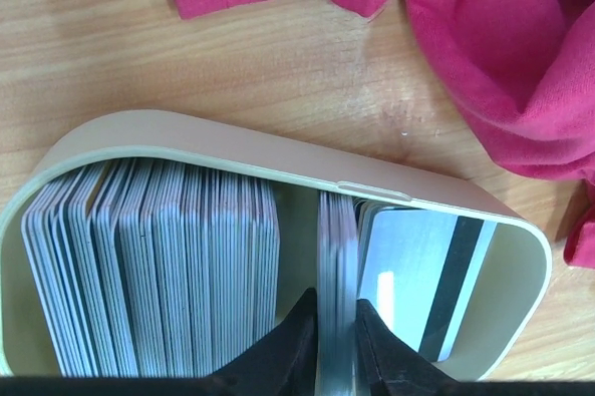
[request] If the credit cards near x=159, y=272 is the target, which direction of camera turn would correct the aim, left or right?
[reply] Left
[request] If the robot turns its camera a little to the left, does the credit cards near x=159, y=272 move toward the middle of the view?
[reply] Yes
